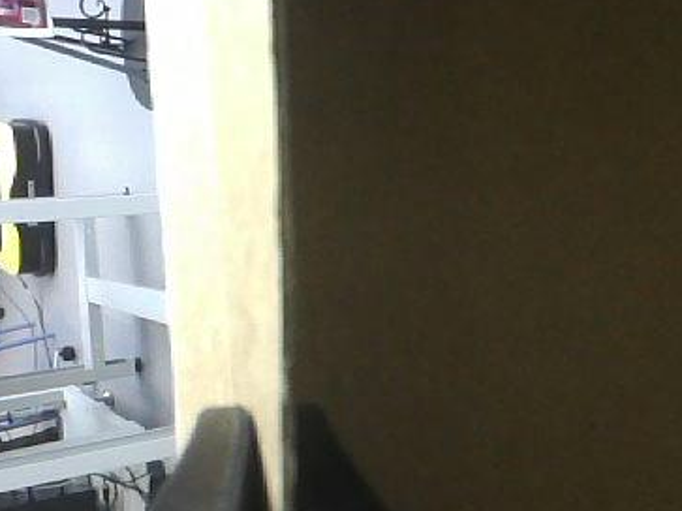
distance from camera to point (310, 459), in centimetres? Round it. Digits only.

10

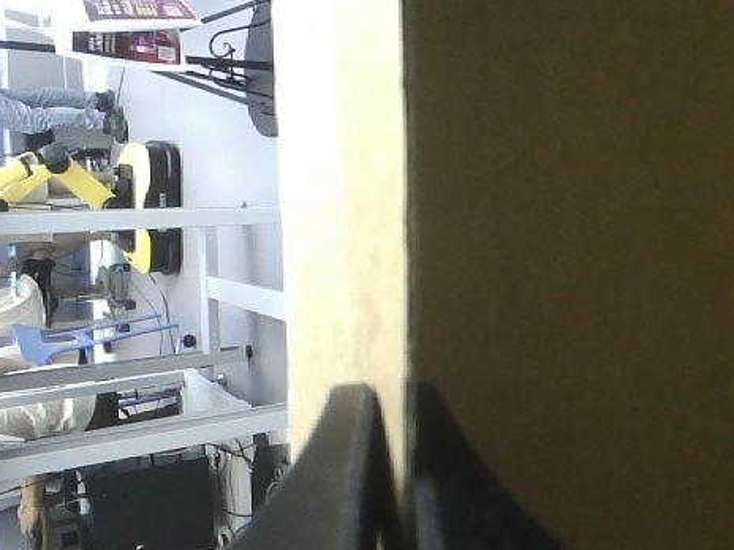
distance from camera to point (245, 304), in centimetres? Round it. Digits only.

315

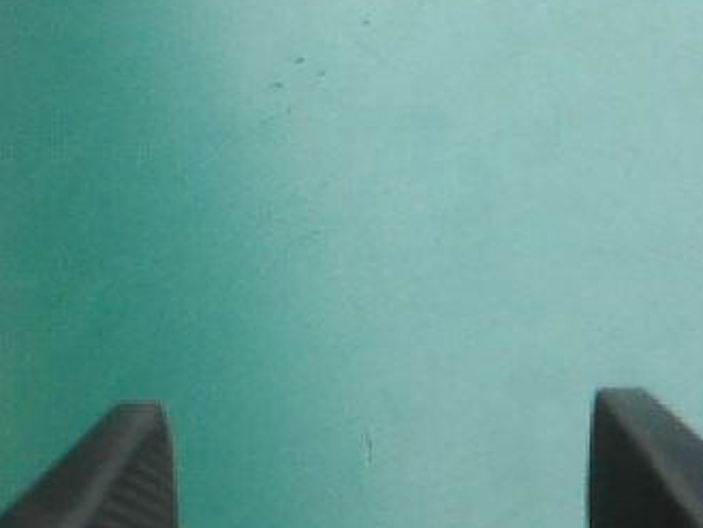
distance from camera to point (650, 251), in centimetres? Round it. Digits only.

34

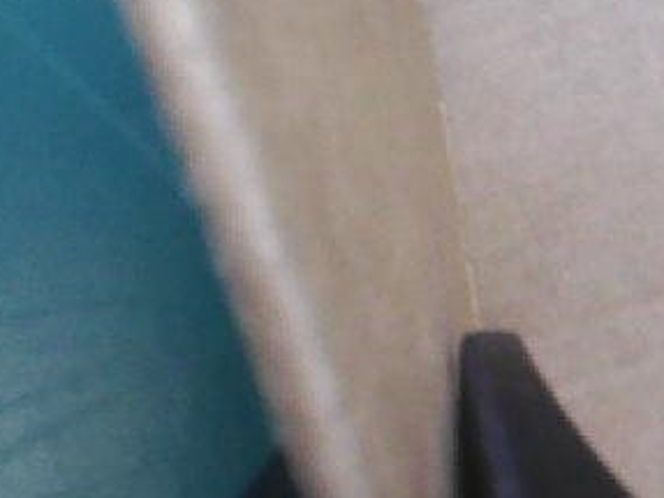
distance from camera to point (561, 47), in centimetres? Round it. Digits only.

17

